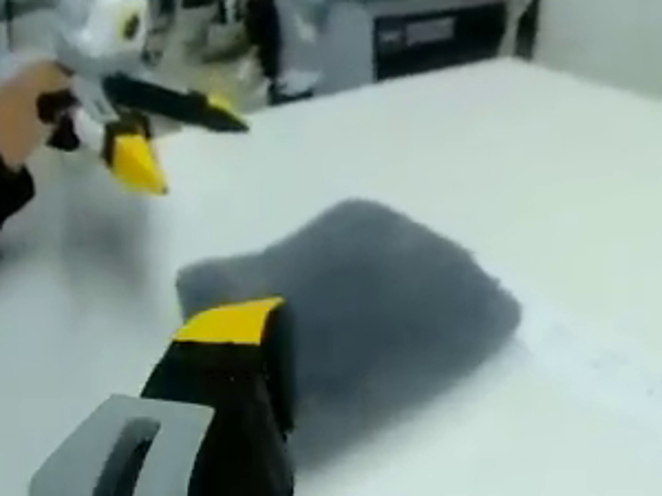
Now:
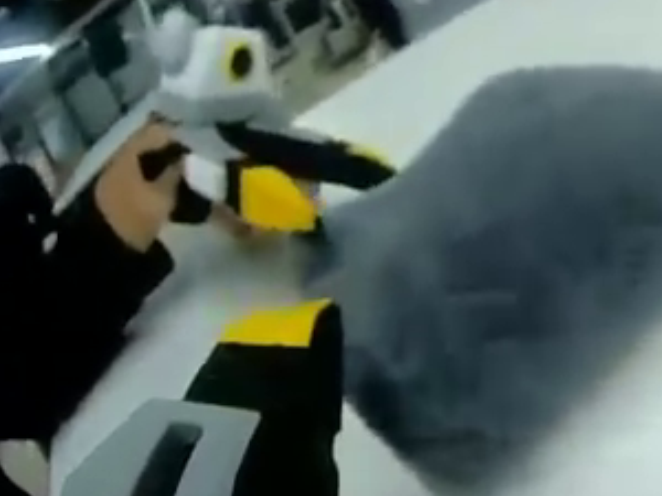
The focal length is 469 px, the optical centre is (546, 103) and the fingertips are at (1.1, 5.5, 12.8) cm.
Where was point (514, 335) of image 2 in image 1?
[318, 393]
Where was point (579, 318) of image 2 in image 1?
[355, 397]
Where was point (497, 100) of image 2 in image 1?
[348, 224]
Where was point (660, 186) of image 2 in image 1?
[437, 325]
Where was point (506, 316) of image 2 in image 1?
[322, 379]
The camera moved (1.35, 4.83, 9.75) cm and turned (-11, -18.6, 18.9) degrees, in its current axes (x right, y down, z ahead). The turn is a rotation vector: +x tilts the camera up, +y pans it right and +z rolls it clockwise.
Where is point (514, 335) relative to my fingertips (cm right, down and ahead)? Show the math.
In image 1: (318, 393)
Lens distortion: too large to triangulate
Depth ≈ 13.5 cm
Right of the camera ≈ -1.0 cm
Down from the camera ≈ 7.4 cm
Offset = (right, down, depth) - fingertips = (-1.0, 7.4, 13.5) - (1.1, 5.5, 12.8) = (-2.1, 1.9, 0.7) cm
Would the fingertips close on that exact spot? no
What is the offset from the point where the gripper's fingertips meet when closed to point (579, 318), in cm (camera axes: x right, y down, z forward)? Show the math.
In image 1: (355, 397)
Lens distortion: too large to triangulate
Depth ≈ 13.9 cm
Right of the camera ≈ 1.1 cm
Down from the camera ≈ 6.9 cm
Offset = (right, down, depth) - fingertips = (1.1, 6.9, 13.9) - (1.1, 5.5, 12.8) = (0.0, 1.4, 1.1) cm
Would the fingertips close on that exact spot? maybe
